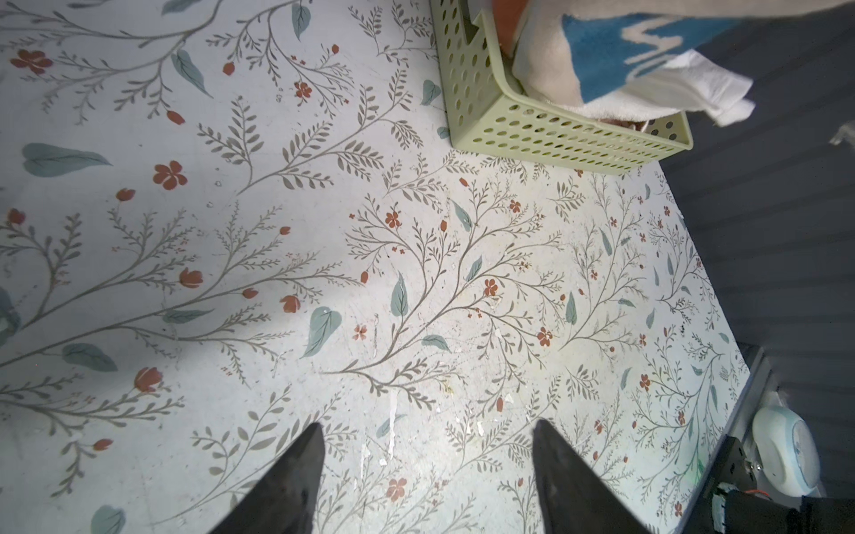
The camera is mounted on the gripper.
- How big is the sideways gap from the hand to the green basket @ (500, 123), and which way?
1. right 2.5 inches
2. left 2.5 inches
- 1
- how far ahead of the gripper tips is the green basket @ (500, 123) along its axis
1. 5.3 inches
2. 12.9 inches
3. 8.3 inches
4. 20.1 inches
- 3
